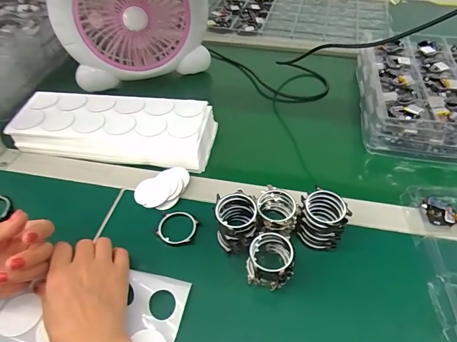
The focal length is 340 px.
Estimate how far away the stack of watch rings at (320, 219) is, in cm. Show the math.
Opposite edges: (322, 189), (322, 250)
Real size ≈ 7.2 cm
Size in pixels = 250 − 189 = 61 px
Depth = focal length × real size ÷ size in pixels = 340 × 7.2 ÷ 61 = 40.1 cm
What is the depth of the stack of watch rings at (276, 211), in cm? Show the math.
Opposite edges: (276, 188), (276, 233)
Real size ≈ 5.3 cm
Size in pixels = 233 − 188 = 45 px
Depth = focal length × real size ÷ size in pixels = 340 × 5.3 ÷ 45 = 40.0 cm
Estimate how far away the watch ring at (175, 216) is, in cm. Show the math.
Opposite edges: (157, 228), (197, 228)
Real size ≈ 5.0 cm
Size in pixels = 197 − 157 = 40 px
Depth = focal length × real size ÷ size in pixels = 340 × 5.0 ÷ 40 = 42.5 cm
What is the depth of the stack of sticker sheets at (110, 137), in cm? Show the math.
Opposite edges: (10, 121), (214, 144)
Real size ≈ 31.5 cm
Size in pixels = √((214 − 10)² + (144 − 121)²) = 205 px
Depth = focal length × real size ÷ size in pixels = 340 × 31.5 ÷ 205 = 52.2 cm
